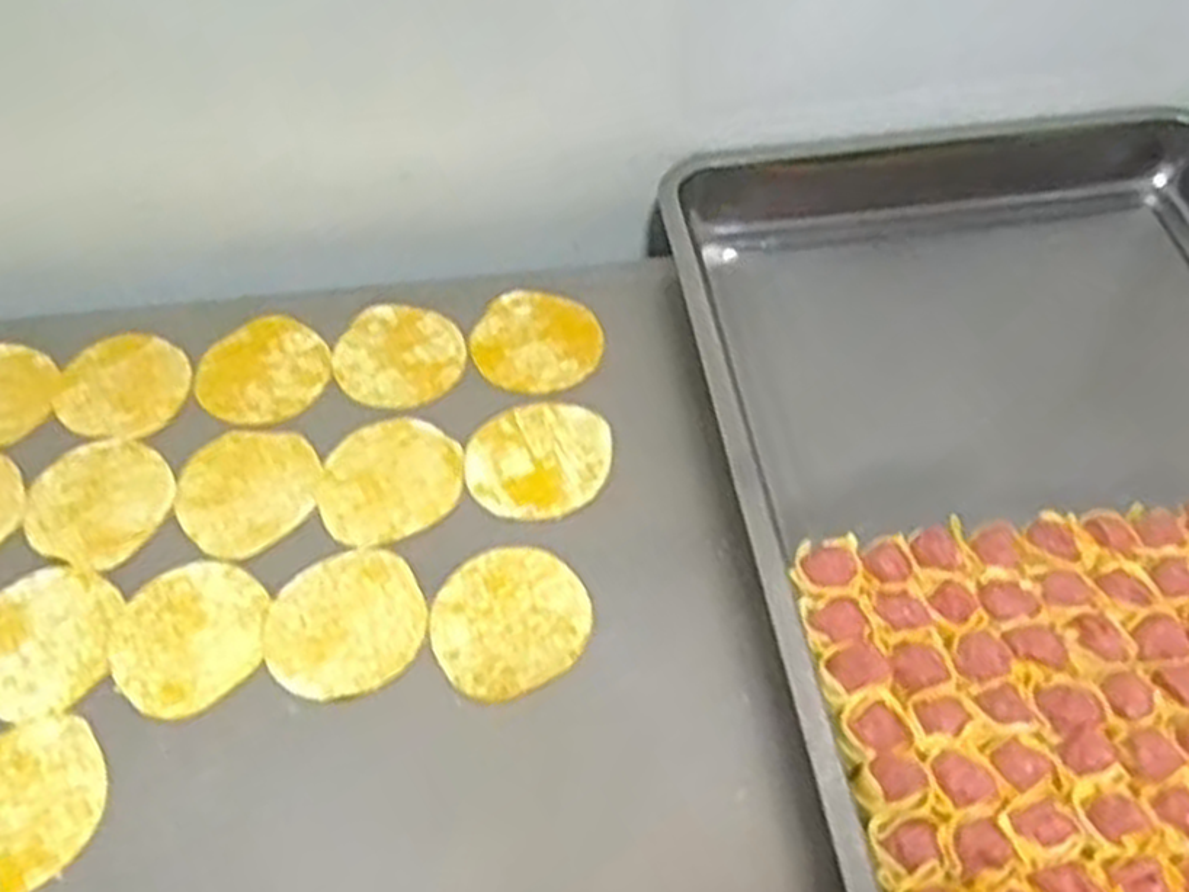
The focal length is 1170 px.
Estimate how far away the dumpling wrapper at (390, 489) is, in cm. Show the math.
Endpoints: (320, 482), (463, 481)
True span ≈ 8.3 cm
Span in pixels = √((463 − 320)² + (482 − 481)²) = 143 px
Depth = focal length × true span / span in pixels = 1170 × 8.3 / 143 = 67.9 cm
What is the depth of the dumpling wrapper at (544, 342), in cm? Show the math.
Endpoints: (468, 342), (604, 342)
True span ≈ 8.8 cm
Span in pixels = 604 − 468 = 136 px
Depth = focal length × true span / span in pixels = 1170 × 8.8 / 136 = 75.7 cm
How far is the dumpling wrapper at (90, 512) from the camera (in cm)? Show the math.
Endpoints: (26, 505), (172, 505)
True span ≈ 8.4 cm
Span in pixels = 172 − 26 = 146 px
Depth = focal length × true span / span in pixels = 1170 × 8.4 / 146 = 67.3 cm
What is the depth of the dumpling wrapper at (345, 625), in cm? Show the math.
Endpoints: (264, 625), (428, 625)
True span ≈ 8.6 cm
Span in pixels = 428 − 264 = 164 px
Depth = focal length × true span / span in pixels = 1170 × 8.6 / 164 = 61.4 cm
